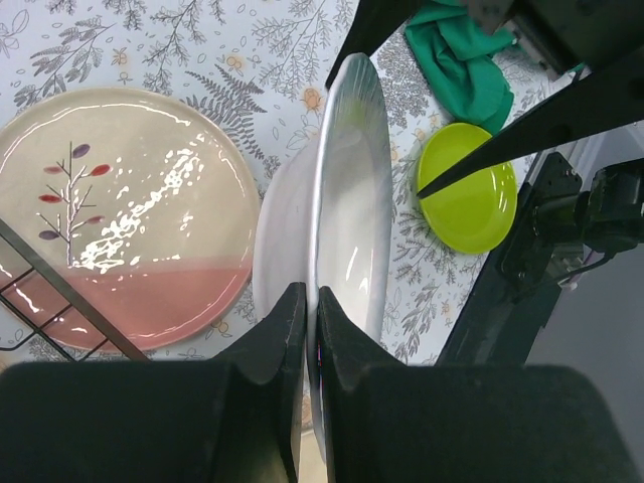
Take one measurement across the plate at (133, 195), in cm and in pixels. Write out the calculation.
Actual span ≈ 21.0 cm
Opposite edges: (37, 105), (238, 294)
Apparent span = √((238 - 37)² + (294 - 105)²) = 276 px
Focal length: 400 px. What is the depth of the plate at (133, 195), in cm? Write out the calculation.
Depth = focal length × actual span / apparent span = 400 × 21.0 / 276 = 30.4 cm
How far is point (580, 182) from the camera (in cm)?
55.1
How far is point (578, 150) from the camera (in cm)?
56.3
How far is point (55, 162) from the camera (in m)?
0.29
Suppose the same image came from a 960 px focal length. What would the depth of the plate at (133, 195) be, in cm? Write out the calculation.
Depth = focal length × actual span / apparent span = 960 × 21.0 / 276 = 73.0 cm
